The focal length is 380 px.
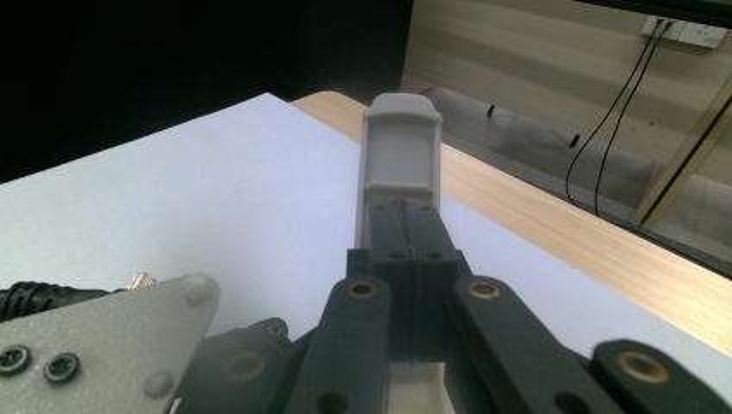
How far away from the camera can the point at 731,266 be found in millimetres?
1178

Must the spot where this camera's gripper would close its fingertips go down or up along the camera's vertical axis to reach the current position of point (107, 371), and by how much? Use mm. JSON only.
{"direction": "down", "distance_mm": 20}

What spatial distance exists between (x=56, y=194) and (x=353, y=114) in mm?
322

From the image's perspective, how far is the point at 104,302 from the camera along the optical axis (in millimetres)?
68

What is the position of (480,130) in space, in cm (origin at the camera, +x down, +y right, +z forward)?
(-36.3, 54.7, 178.0)

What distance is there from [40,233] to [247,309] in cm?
19.0

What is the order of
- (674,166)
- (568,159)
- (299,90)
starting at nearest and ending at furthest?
(299,90) < (674,166) < (568,159)

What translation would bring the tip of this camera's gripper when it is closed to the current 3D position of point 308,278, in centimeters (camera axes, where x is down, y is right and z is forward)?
(4.4, -4.9, 15.2)

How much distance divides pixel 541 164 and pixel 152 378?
1.707 m

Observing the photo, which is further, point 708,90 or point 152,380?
point 708,90

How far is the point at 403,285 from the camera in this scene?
0.079m

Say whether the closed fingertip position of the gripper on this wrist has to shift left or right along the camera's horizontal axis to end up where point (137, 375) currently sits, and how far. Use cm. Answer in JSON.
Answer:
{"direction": "left", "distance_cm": 4.7}

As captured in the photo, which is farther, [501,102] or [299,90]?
[501,102]

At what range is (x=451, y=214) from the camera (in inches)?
12.49

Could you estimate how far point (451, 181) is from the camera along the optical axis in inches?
15.21

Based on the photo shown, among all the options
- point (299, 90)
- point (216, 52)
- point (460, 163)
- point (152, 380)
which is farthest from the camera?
point (299, 90)

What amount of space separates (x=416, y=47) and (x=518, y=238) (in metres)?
1.374

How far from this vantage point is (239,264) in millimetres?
272

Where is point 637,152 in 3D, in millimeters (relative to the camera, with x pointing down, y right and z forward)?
(-172, 869, 1188)

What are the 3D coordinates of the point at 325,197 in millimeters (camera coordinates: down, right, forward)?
(-8, -35, 330)

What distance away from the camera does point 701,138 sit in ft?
3.481

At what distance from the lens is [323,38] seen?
0.909 metres

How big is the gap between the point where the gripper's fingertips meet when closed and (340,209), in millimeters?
209

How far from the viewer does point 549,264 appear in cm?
27.8

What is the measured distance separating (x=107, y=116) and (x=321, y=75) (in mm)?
501

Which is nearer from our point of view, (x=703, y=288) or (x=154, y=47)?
(x=703, y=288)

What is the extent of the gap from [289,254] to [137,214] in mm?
138
